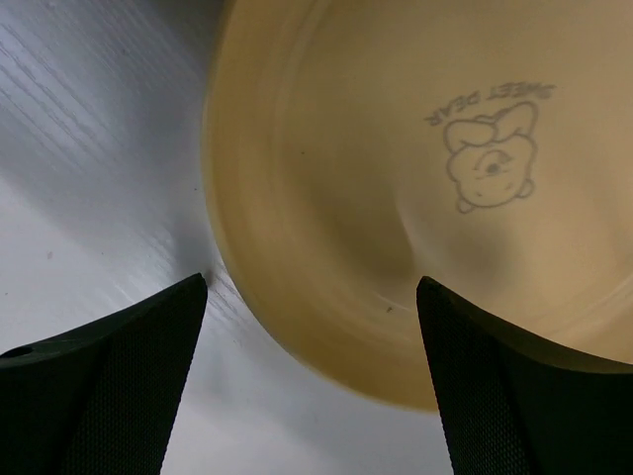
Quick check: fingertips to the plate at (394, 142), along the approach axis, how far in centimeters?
Approx. 3.4 centimetres.
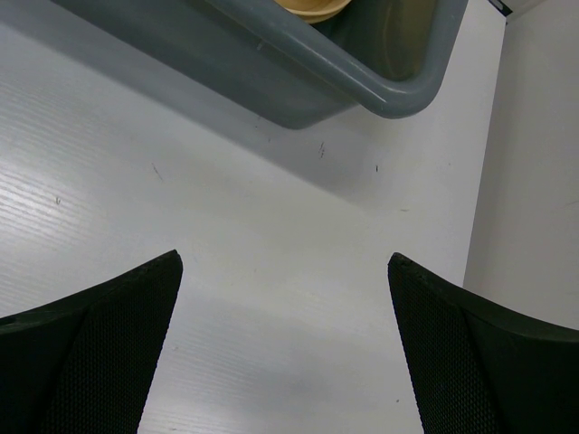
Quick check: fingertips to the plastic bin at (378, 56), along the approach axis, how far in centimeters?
Approx. 22.3 centimetres.
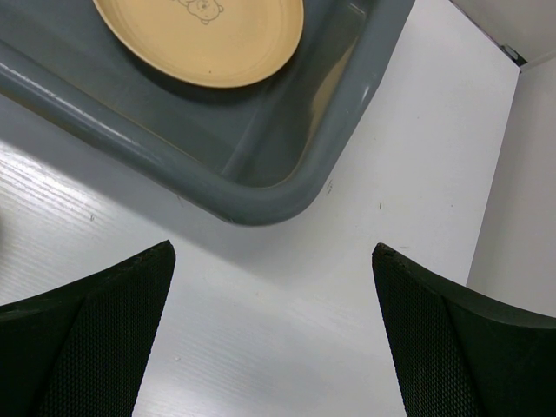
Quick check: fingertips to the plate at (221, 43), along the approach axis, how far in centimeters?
Approx. 25.5 centimetres.
